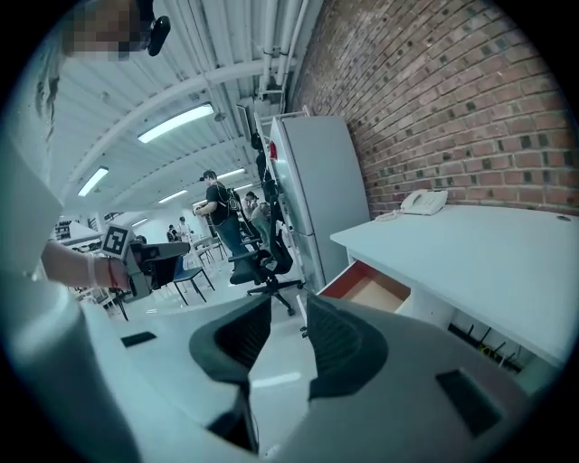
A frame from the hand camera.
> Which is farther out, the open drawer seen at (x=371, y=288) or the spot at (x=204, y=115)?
The more distant is the spot at (x=204, y=115).
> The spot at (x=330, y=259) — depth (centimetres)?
Roughly 94.2 centimetres.
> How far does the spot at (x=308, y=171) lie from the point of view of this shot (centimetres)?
84.2 centimetres or so.
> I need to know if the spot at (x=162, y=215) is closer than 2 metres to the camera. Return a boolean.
false
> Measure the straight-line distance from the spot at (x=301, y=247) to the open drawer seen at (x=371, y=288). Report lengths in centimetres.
About 72.7 centimetres apart.
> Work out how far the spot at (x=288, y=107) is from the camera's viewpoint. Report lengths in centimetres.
Its depth is about 183.6 centimetres.
